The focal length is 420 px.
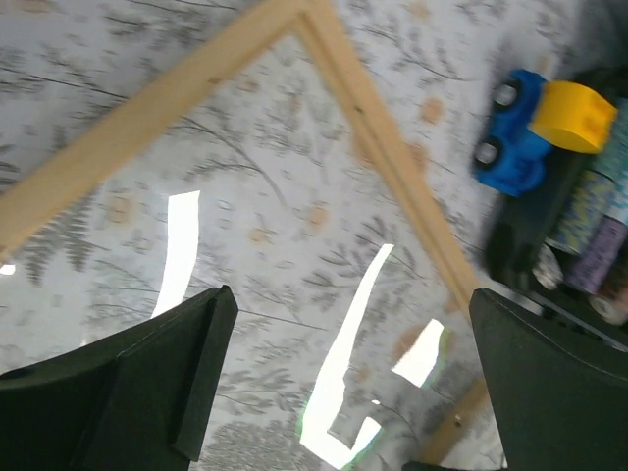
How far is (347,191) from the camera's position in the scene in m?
0.290

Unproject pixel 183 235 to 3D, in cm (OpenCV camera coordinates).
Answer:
(-7.3, 0.0, 24.7)

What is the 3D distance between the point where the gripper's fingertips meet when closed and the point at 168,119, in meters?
0.141

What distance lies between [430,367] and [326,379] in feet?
0.373

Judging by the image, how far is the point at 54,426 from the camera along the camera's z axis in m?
0.066

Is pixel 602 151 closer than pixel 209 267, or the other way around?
pixel 209 267

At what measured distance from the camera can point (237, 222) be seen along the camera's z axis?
0.260 metres

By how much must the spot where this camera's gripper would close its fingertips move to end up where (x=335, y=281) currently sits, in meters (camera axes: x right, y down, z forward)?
(0.003, 0.012, 0.156)

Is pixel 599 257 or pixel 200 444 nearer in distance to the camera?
pixel 200 444

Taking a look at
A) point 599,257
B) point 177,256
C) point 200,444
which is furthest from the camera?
point 599,257

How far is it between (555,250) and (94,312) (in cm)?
36.0

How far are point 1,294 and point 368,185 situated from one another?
0.702 ft

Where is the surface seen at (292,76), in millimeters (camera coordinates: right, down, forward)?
(-12, -94, 252)

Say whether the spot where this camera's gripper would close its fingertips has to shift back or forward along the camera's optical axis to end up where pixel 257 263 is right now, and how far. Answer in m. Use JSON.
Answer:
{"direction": "forward", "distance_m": 0.124}

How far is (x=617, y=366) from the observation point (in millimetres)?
71

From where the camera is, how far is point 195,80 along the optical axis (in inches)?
8.88

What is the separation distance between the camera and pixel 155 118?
222mm

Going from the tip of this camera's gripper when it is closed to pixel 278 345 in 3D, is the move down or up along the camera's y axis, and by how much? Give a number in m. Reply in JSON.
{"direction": "down", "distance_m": 0.056}

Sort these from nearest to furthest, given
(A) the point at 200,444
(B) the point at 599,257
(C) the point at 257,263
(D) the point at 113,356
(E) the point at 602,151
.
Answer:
(D) the point at 113,356, (A) the point at 200,444, (C) the point at 257,263, (E) the point at 602,151, (B) the point at 599,257

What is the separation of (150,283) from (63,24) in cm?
13.1

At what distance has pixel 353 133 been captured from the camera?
11.06 inches

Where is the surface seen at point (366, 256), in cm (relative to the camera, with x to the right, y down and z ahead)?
(4.0, 1.6, 31.2)

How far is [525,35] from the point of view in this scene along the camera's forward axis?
0.332 metres

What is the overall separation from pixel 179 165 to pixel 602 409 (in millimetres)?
219

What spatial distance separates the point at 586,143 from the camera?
291mm

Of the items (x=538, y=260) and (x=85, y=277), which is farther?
(x=538, y=260)

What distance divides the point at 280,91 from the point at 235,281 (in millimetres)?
118
